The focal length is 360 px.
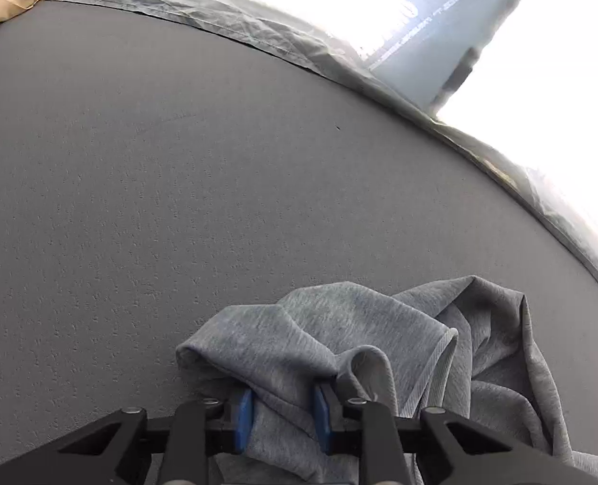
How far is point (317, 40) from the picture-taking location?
0.355 m

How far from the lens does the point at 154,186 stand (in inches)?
8.56

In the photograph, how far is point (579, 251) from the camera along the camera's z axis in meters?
0.360

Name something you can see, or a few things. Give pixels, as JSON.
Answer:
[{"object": "grey garment", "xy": [379, 336]}]

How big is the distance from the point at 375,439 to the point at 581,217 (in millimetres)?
452

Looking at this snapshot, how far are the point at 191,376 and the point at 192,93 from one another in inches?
9.28

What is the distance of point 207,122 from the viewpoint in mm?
266

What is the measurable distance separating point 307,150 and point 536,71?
0.809 ft

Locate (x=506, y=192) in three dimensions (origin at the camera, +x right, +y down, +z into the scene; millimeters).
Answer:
(238, -67, 364)

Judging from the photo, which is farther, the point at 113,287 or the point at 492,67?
the point at 492,67

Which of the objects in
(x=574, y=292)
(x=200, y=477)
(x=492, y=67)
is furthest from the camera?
(x=574, y=292)

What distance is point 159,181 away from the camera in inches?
8.69

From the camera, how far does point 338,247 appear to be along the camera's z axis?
0.234m

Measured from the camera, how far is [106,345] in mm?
155

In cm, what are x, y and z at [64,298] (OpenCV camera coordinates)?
(-12.5, 2.5, 16.0)

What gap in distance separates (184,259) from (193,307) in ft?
0.102

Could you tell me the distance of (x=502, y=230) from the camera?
1.047 ft

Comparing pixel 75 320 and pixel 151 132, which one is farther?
pixel 151 132
